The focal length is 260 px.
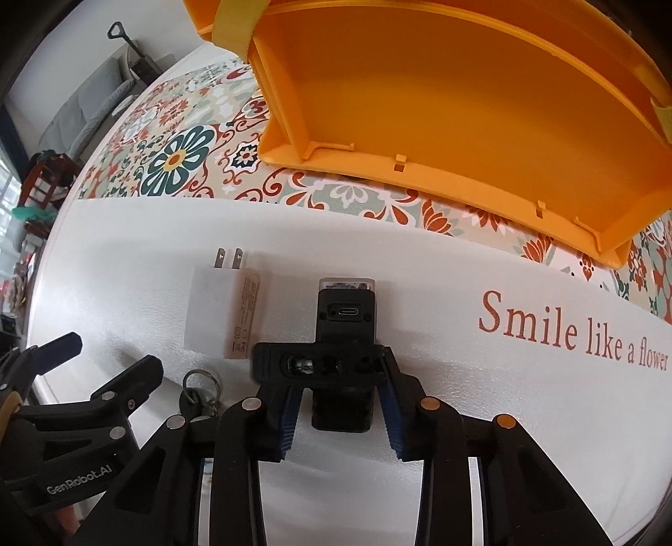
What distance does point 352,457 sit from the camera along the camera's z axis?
115 millimetres

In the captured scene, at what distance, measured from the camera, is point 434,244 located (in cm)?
14.1

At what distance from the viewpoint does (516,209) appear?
12.5 cm

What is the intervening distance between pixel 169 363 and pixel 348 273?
0.132 meters

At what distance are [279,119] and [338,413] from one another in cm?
16.7

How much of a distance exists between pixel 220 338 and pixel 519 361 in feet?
0.531

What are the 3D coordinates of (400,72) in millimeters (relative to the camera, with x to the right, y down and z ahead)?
(26, -94, 81)

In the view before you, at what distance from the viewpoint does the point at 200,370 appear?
0.129m

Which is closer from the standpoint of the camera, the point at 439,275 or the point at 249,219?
the point at 439,275

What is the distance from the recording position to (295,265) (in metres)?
0.147

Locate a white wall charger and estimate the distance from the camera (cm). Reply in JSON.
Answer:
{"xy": [223, 311], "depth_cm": 12.1}

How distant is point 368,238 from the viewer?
5.77 inches

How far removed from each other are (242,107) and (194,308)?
214 mm

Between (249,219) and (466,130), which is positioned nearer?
(466,130)

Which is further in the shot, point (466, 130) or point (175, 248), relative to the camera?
point (175, 248)

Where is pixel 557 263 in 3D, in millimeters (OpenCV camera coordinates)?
(147, -18, 128)

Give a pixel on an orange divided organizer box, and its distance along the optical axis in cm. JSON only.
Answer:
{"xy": [441, 105], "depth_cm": 9.2}

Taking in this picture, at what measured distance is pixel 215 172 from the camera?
179 mm

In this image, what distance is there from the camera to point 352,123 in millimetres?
123
